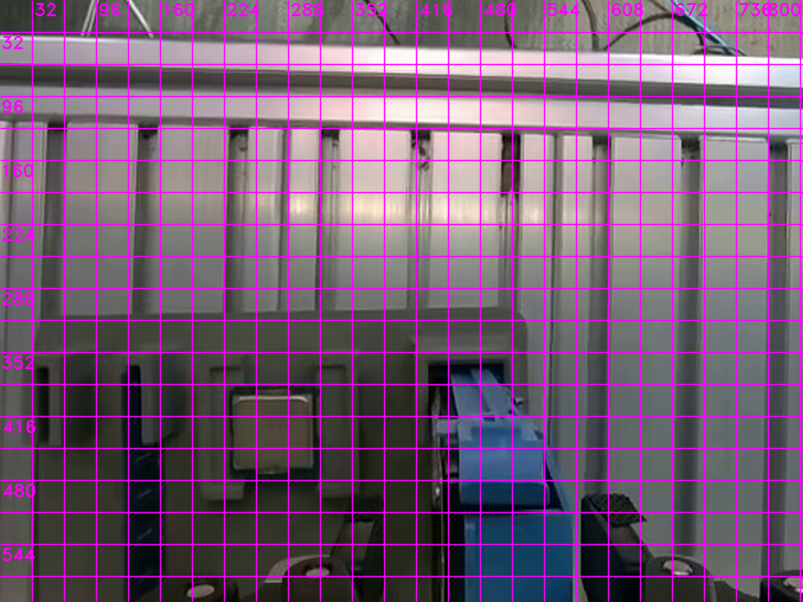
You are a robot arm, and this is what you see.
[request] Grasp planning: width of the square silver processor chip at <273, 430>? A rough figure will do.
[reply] Somewhere near 3 cm.
